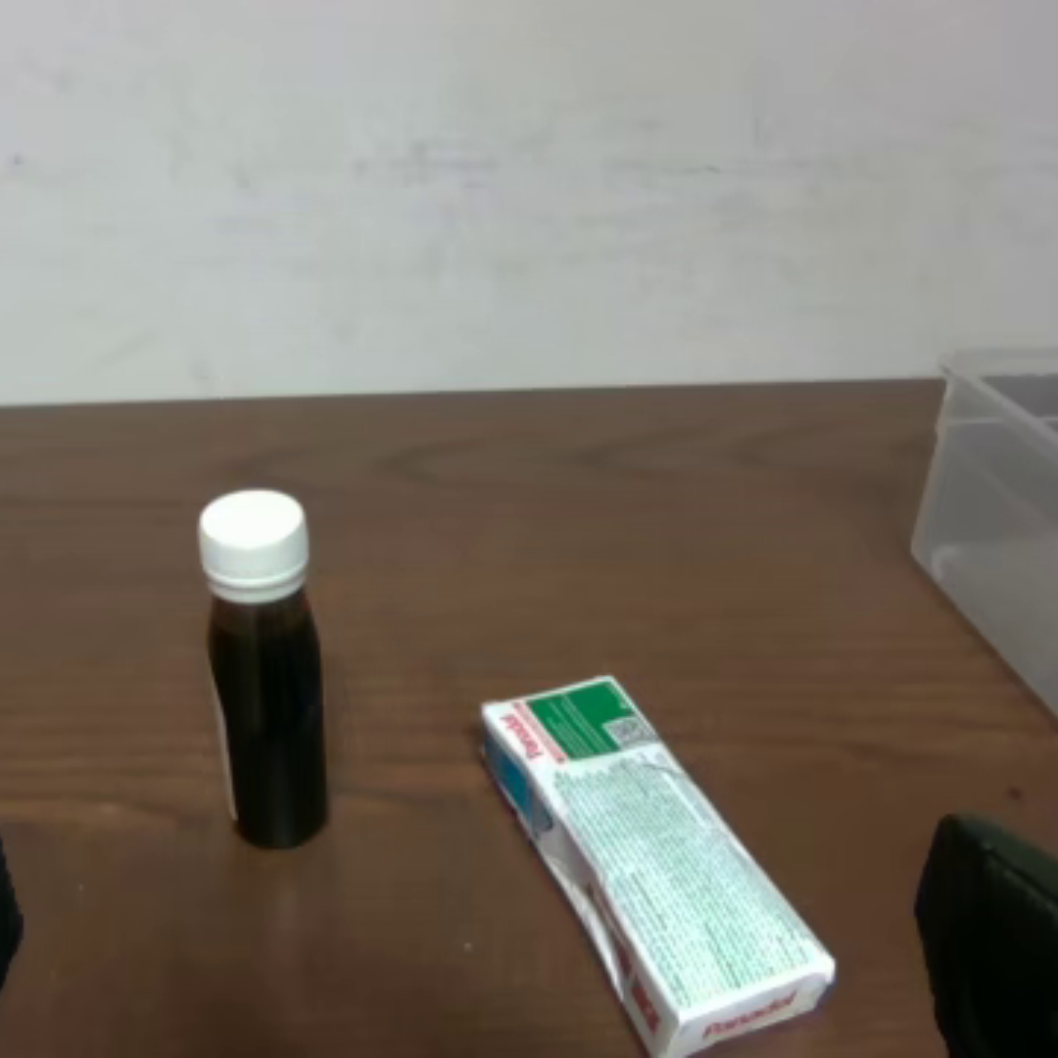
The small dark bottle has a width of 3 centimeters.
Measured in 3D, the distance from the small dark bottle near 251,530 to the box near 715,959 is 16 centimeters.
